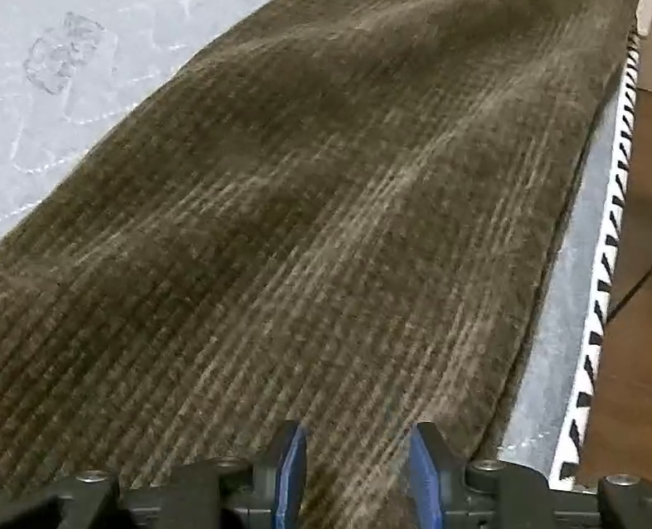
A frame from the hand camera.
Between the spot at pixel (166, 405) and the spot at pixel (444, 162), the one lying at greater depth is the spot at pixel (444, 162).
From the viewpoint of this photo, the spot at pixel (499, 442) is 0.199 m away.
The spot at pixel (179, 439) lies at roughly 0.192 m from the camera.
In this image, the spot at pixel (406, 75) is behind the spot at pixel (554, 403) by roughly 0.115 m.
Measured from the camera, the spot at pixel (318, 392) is 0.206 m away.
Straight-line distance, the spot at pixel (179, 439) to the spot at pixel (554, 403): 0.133 m.
